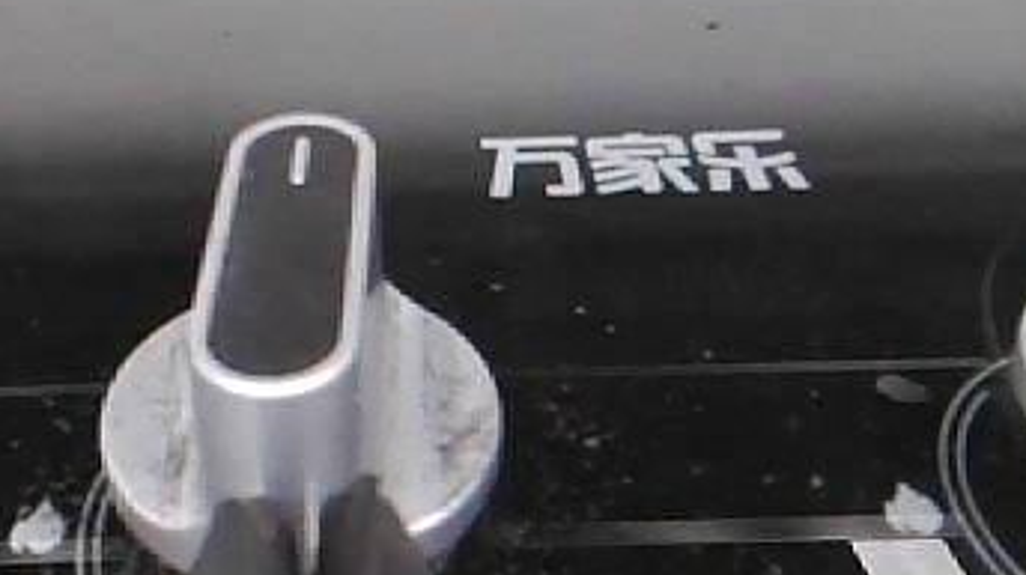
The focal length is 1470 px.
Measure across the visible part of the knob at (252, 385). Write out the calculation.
Real size ~ 3.9 cm
Edges: (105, 459), (417, 303)
Size in the image = sqrt((417 - 105)**2 + (459 - 303)**2) = 349 px
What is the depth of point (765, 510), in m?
0.17
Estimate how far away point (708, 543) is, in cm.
16.5
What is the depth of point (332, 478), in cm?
13.3
